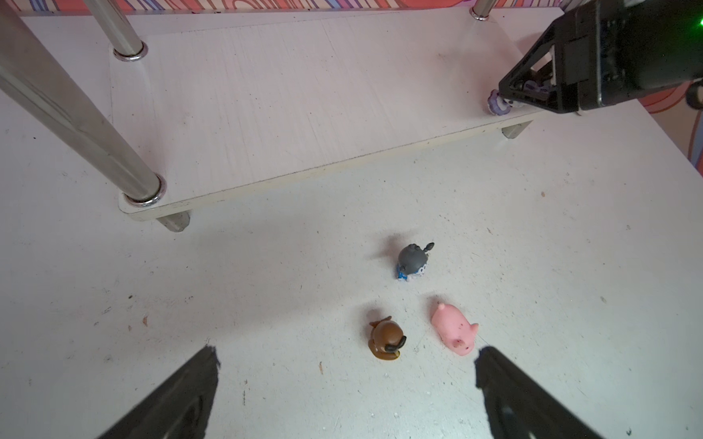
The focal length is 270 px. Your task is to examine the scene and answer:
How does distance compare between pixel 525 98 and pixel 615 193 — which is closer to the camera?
pixel 525 98

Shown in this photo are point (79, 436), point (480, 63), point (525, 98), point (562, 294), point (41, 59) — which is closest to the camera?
point (41, 59)

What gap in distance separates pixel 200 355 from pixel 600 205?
50.4cm

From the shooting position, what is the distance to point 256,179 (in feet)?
0.784

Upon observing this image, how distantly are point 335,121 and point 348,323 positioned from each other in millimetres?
194

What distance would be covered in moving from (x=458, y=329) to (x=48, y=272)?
0.384 m

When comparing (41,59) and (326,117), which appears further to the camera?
(326,117)

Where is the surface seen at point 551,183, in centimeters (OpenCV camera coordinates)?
(28.5, -4.8, 38.8)

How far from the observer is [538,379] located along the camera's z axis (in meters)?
0.284

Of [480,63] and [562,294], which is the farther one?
[480,63]

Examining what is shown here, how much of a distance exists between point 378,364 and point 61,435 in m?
0.255

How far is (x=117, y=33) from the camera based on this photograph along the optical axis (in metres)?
0.242

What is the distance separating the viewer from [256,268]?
276 mm

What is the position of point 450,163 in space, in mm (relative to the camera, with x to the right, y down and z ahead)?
(135, -73, 370)

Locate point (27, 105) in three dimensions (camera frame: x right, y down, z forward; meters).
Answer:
(-0.151, -0.050, 0.121)

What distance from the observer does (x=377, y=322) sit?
260 mm

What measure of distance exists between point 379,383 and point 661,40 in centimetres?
31.1

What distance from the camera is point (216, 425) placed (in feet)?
0.737

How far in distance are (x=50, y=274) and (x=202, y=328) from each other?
0.478 ft

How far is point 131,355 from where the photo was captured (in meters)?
0.231

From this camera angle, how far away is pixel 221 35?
0.297 metres

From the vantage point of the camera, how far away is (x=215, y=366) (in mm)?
97

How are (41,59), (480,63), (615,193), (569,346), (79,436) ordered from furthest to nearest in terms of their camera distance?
(615,193), (480,63), (569,346), (79,436), (41,59)
